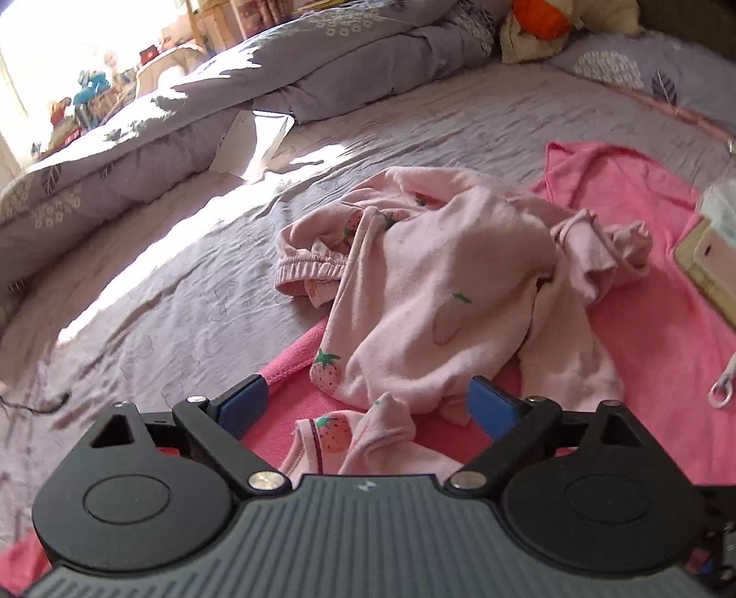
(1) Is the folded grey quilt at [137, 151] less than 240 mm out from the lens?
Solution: No.
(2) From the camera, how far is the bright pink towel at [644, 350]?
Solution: 210 mm.
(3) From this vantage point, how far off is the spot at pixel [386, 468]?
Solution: 181 mm.
